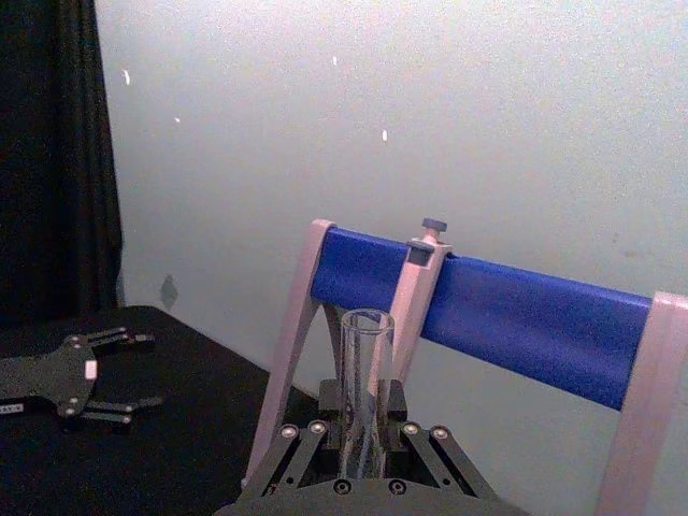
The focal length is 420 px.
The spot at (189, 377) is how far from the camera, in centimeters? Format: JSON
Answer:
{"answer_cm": 62.1}
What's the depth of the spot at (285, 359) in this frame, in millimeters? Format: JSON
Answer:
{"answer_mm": 406}
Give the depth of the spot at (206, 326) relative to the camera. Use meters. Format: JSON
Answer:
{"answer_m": 0.771}
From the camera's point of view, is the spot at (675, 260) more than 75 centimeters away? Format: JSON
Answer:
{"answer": false}
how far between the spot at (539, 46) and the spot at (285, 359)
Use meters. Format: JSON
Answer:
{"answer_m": 0.361}
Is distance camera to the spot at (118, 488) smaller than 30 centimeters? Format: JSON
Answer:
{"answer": false}
